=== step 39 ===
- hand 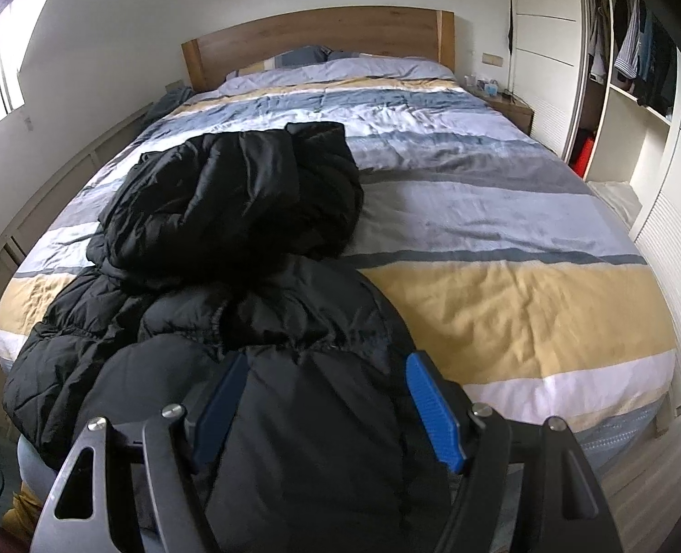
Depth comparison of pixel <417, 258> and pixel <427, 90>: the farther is pixel <427, 90>.
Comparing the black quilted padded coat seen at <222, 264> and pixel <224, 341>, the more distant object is the black quilted padded coat seen at <222, 264>.
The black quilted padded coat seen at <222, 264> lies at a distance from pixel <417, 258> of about 23.9cm.
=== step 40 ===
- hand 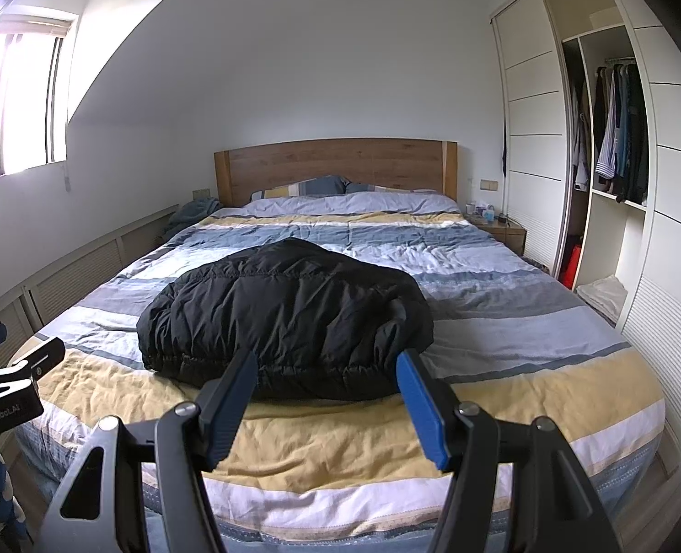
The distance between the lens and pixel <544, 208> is 147.7cm.
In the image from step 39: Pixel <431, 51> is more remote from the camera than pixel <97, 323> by 106.8cm.
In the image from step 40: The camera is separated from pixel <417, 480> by 27.7cm.
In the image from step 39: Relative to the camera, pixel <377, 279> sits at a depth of 33.6cm.
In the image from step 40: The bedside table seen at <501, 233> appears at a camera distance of 175.0cm.
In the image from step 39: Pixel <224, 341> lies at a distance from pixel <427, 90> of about 129.4cm.
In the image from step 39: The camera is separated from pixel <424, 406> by 9.1cm.
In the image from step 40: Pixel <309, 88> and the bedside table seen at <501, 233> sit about 173.4cm from each other.
